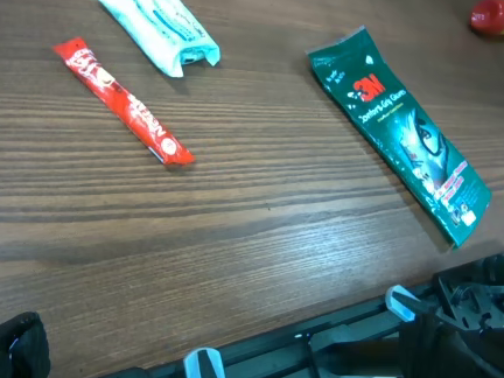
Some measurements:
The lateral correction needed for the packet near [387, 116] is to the right.
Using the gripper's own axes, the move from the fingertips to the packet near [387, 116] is 19.8 cm to the right, 4.3 cm down and 39.9 cm forward.
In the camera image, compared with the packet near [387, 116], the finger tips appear lower.
